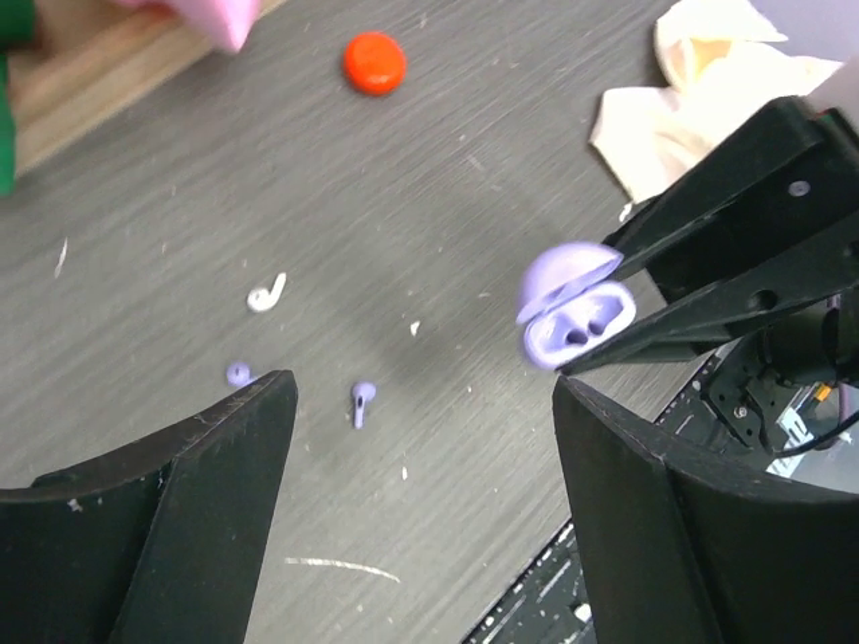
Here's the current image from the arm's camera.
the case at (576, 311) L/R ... Right
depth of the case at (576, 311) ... 20.2 cm
